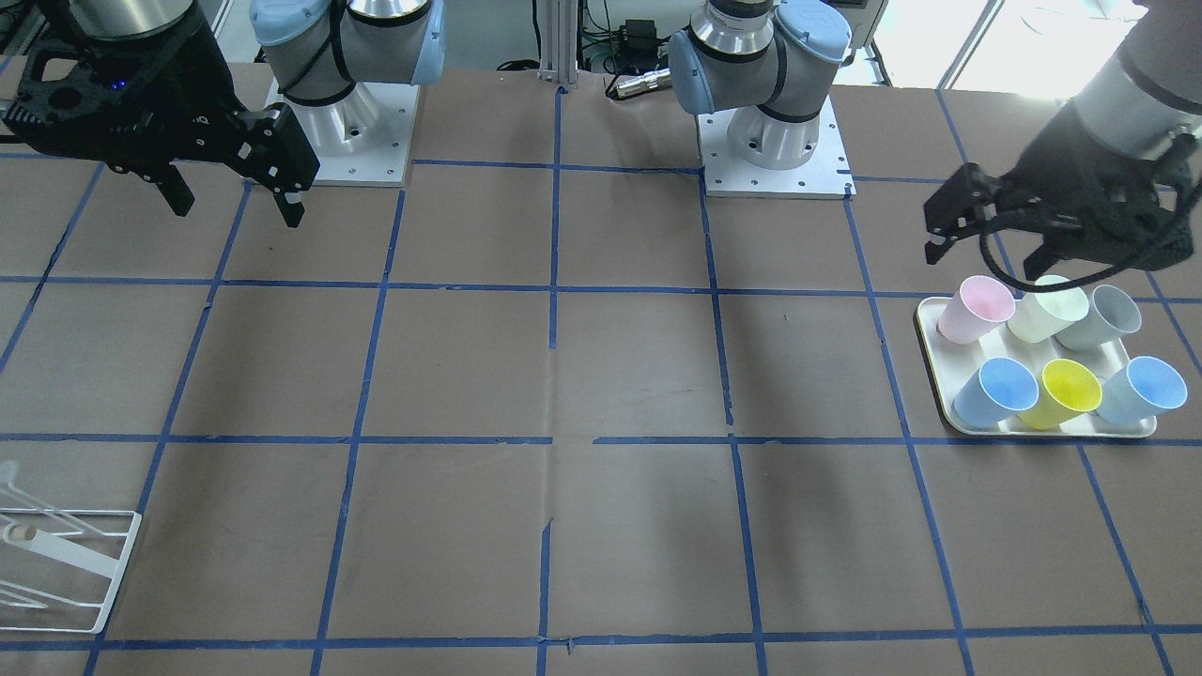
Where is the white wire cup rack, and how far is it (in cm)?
(82, 558), 69.1 cm
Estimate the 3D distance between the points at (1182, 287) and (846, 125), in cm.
58.3
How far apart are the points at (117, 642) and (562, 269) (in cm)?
69.6
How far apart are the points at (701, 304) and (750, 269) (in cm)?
10.3
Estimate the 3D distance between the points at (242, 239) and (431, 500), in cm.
51.6
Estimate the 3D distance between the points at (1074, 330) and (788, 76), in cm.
53.8
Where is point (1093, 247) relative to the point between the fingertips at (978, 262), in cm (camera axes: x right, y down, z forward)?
6.3, -0.6, -5.4
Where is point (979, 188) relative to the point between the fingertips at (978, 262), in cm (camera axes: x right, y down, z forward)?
-5.3, -4.4, -9.6
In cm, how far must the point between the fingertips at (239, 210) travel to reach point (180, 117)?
12.2
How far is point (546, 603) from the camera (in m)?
0.751
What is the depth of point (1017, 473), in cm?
86.2
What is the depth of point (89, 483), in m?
0.796
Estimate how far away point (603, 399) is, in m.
0.887
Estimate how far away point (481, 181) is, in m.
1.062
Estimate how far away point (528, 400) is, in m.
0.876
